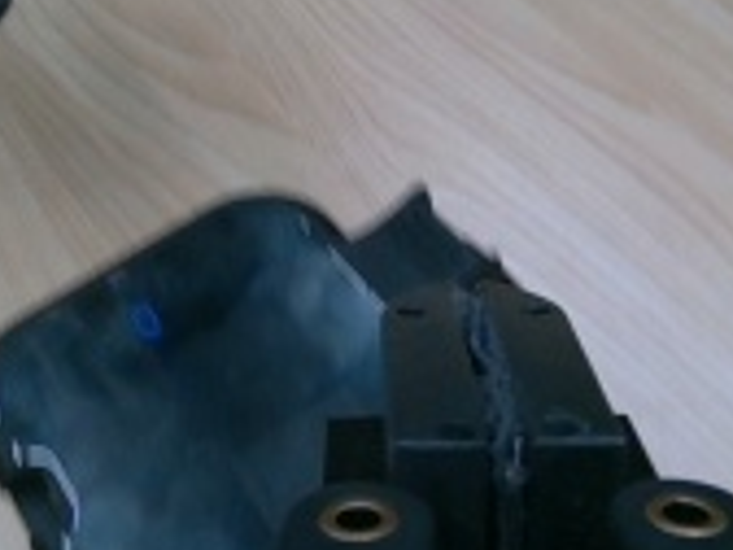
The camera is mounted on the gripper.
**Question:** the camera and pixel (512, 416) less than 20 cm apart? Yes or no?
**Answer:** yes

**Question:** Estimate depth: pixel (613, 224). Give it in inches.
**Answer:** 11 in

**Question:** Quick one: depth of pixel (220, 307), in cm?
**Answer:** 17 cm

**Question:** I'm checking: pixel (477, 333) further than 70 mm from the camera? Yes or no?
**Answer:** yes

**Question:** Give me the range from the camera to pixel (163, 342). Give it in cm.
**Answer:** 17 cm

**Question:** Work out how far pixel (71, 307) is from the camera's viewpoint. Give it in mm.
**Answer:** 169 mm

